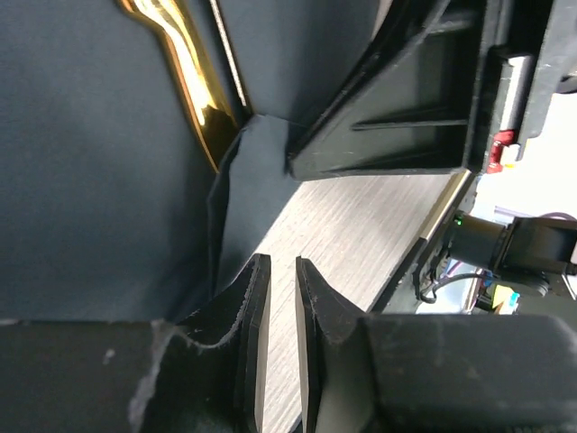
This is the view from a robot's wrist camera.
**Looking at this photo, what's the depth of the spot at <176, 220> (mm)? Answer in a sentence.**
The spot at <176, 220> sits 138 mm from the camera.

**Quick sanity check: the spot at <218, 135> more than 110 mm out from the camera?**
Yes.

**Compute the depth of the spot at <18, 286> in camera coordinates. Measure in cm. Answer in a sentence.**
The distance from the camera to the spot at <18, 286> is 10.2 cm.

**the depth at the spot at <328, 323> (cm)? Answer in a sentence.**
Relative to the camera, the spot at <328, 323> sits at a depth of 7.6 cm.

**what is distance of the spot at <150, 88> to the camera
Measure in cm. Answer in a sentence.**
Measured from the camera, the spot at <150, 88> is 11.5 cm away.

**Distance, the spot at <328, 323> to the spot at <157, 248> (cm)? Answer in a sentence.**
The actual distance between the spot at <328, 323> and the spot at <157, 248> is close to 8.4 cm.

